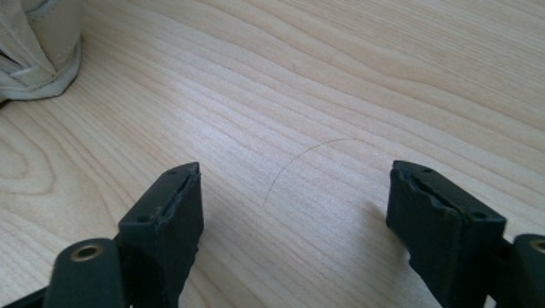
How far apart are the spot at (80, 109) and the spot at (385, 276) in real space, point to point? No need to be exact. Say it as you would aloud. five inches
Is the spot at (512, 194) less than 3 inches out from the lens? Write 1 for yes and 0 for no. 0
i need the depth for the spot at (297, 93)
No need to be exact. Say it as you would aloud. six inches
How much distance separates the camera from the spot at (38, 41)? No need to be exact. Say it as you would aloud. five inches
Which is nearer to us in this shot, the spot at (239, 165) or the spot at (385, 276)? the spot at (385, 276)
